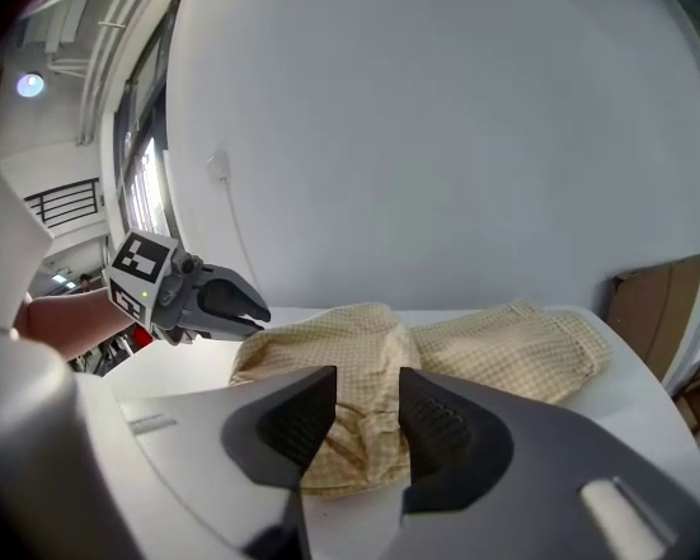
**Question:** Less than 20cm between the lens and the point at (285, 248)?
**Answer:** No.

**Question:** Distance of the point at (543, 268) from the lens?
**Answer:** Close to 0.303m.

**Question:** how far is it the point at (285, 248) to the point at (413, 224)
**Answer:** Approximately 0.362m.

